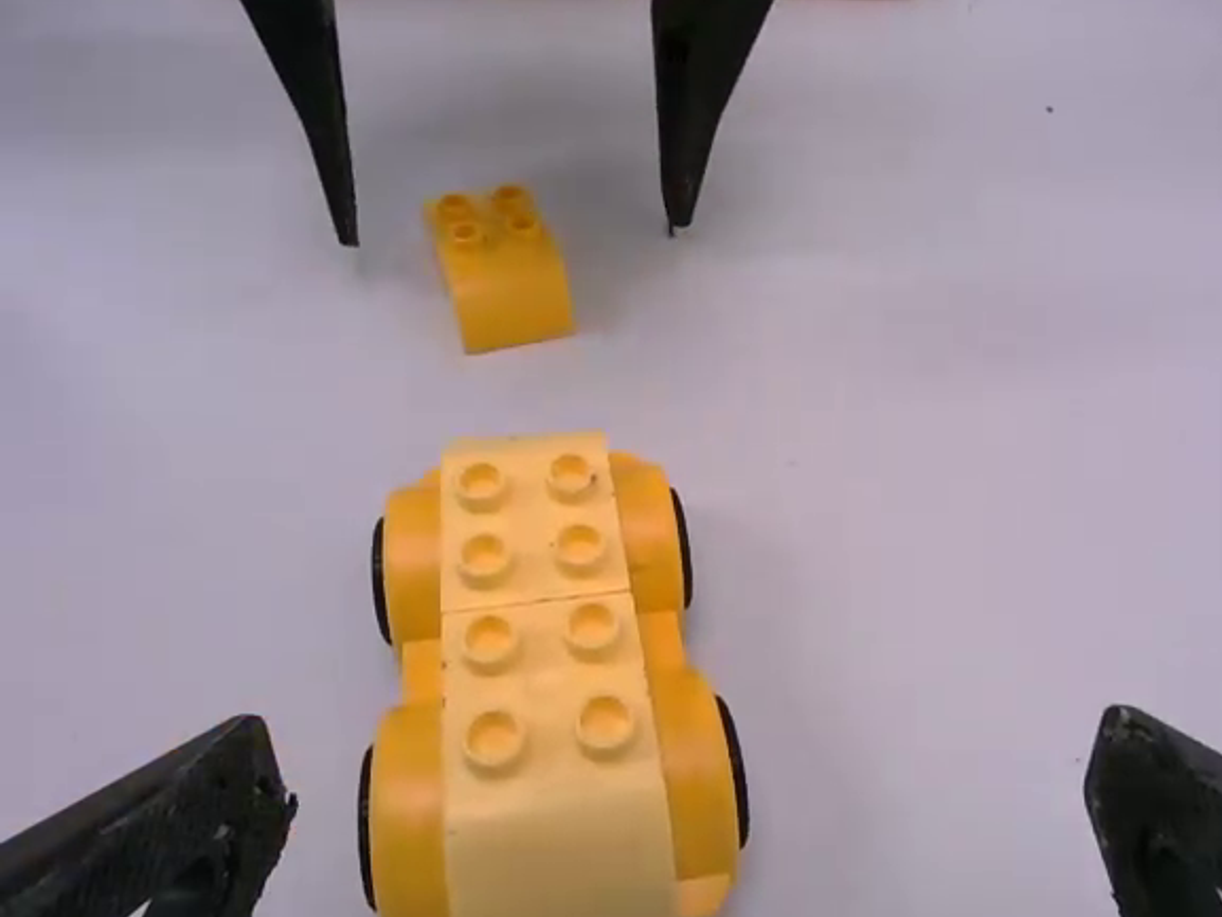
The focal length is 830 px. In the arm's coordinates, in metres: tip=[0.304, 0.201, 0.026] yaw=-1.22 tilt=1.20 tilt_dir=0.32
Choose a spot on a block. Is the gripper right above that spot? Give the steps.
Block: at (496, 248)
Where the gripper would land: (668, 853)
Error right in the picture: about -0.049 m
Error up in the picture: about 0.161 m
Picture right, in the arm's axes = (cos(yaw), sin(yaw)) = (cos(-1.22), sin(-1.22)) = (0.344, -0.939)
Picture up, in the arm's axes = (-sin(yaw), cos(yaw)) = (0.939, 0.344)
Move = error right * picture right + error up * picture up = -0.049 * (0.344, -0.939) + 0.161 * (0.939, 0.344) = (0.134, 0.101) m
Goal = tip + move = (0.304, 0.201) + (0.134, 0.101) = (0.438, 0.302) m
Length of the move = sqrt(0.134^2 + 0.101^2) = 0.168 m
Lined up (within 0.02 m)? 0.168 >= 0.02, so no
